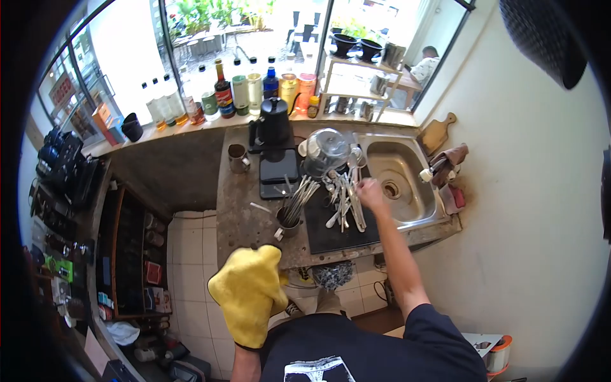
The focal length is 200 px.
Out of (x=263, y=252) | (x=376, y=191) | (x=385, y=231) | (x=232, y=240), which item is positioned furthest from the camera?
(x=232, y=240)

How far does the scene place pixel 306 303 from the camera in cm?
122.2

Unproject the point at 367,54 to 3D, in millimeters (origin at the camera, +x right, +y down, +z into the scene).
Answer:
(194, -538, 598)

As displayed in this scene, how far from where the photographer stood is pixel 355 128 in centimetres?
89.0

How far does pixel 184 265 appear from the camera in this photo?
1.178 meters

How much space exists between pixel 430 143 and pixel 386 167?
273 millimetres

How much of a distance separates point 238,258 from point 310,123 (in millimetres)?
679

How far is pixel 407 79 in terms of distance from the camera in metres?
1.560

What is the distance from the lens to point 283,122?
709mm

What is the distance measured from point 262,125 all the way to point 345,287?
1232mm

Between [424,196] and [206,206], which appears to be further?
[206,206]

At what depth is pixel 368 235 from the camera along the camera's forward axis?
655 millimetres

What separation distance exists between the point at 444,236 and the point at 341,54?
0.875 meters

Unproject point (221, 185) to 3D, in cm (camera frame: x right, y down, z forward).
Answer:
(-35.0, -3.0, 65.0)

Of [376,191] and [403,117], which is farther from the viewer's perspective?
[403,117]

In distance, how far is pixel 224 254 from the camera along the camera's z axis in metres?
0.548

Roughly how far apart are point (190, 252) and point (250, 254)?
119.7 cm

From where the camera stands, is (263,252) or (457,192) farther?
(457,192)

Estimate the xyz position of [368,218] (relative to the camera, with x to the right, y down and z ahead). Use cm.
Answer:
(18.0, 8.7, 67.0)

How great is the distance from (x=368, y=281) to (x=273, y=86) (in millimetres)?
1385

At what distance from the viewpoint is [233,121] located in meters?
0.782

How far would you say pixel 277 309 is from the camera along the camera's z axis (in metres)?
0.384

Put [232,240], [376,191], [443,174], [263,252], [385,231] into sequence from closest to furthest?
[263,252] → [385,231] → [376,191] → [232,240] → [443,174]
